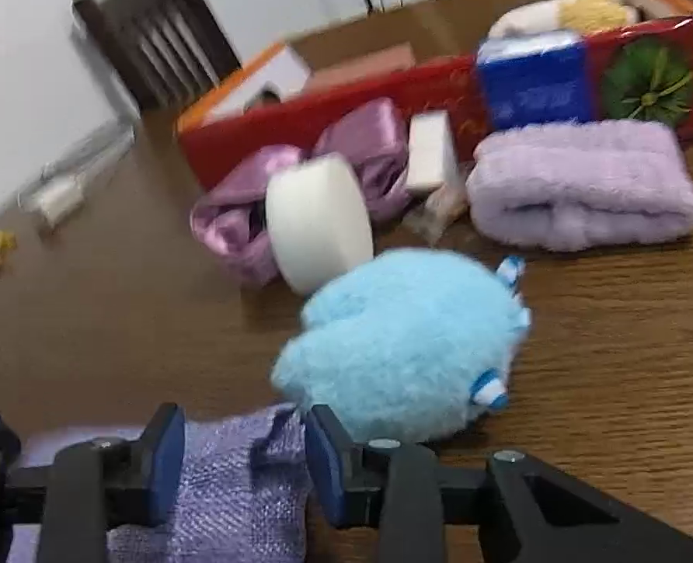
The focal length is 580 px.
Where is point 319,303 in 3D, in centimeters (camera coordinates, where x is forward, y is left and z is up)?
(21.4, 1.0, -0.8)

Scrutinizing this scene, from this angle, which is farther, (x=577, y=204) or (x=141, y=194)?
(x=141, y=194)

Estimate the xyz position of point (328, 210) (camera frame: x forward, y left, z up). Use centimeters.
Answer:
(23.9, 0.7, 3.0)

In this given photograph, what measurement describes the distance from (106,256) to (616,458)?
14.82 inches

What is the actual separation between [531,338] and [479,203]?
0.222ft

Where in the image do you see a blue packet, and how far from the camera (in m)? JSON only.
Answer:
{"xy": [534, 83], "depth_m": 0.253}

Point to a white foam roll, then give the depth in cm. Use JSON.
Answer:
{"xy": [320, 223], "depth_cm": 23.8}

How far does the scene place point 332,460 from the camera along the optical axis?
10.5 centimetres

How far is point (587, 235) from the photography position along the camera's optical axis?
228 millimetres

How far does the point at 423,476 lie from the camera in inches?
3.48

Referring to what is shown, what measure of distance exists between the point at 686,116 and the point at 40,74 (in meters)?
0.91

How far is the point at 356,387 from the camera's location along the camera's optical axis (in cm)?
17.9

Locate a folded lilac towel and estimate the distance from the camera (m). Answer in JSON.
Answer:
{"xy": [584, 188], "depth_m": 0.223}

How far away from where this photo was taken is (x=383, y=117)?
29.0 cm

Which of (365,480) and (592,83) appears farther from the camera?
(592,83)

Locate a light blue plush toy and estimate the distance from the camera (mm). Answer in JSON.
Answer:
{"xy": [405, 343], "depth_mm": 182}

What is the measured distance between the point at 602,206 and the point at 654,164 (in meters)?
0.03

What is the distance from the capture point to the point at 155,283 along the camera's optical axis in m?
0.35

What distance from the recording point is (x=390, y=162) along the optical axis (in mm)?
287

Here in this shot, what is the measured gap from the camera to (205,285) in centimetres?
32.2

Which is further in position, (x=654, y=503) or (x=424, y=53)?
(x=424, y=53)
